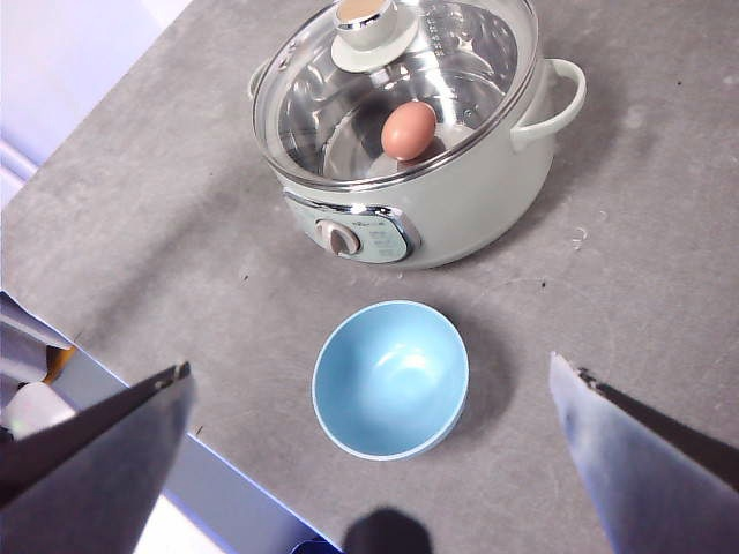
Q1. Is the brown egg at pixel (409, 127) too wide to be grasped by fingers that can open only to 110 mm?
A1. no

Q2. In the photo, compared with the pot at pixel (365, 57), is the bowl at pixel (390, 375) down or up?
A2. down

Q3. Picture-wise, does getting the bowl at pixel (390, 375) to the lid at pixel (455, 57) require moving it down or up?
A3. up

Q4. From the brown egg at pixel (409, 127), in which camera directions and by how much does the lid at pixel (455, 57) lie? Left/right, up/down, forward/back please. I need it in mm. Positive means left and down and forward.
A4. [-45, -76, +37]

